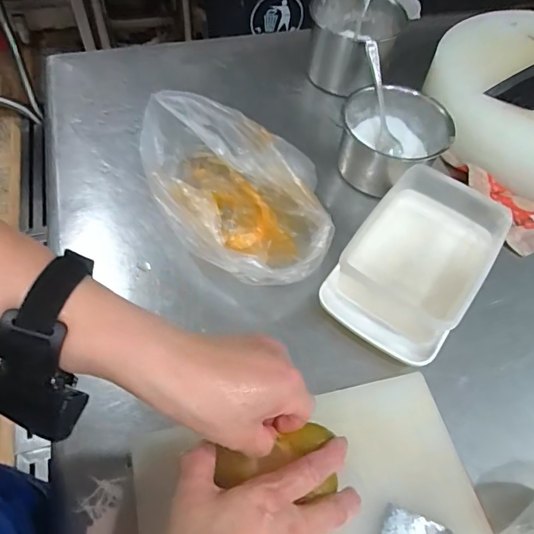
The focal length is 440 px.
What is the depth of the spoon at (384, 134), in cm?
57.9
